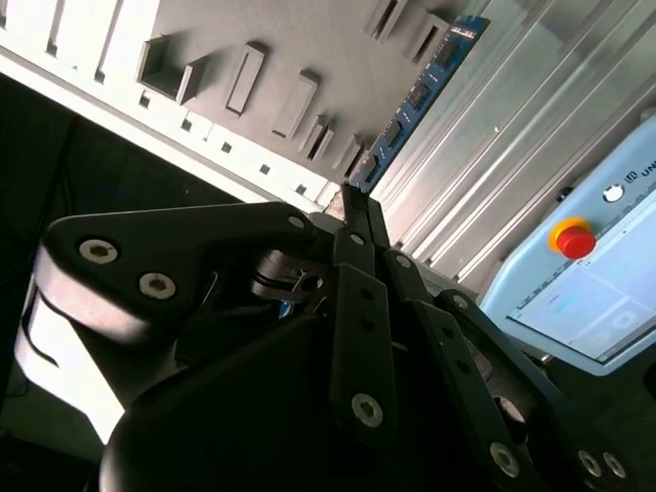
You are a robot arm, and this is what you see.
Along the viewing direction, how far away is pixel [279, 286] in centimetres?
11.5 cm
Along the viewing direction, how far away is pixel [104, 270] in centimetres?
7.1 cm
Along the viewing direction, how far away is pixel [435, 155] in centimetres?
37.3 cm
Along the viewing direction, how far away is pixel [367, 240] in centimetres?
13.0 cm
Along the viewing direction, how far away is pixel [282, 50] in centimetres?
32.4 cm
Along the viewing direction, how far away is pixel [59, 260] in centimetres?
6.9 cm
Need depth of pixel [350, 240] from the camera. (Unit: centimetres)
12.3 cm
